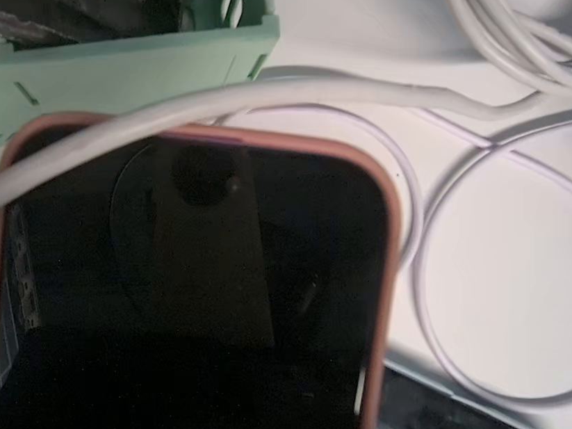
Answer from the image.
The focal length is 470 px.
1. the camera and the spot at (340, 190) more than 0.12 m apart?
No
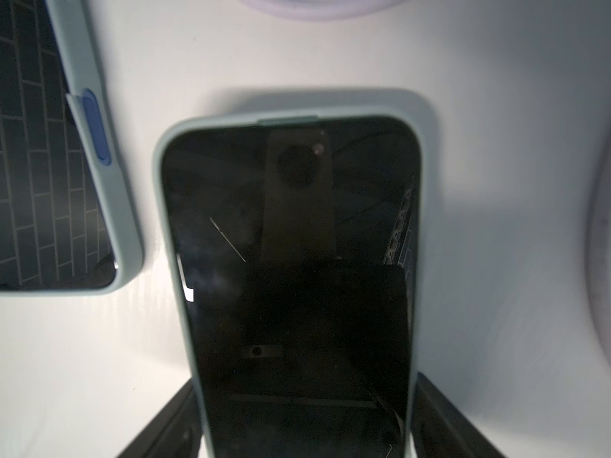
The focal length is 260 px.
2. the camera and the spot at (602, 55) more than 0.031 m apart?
Yes
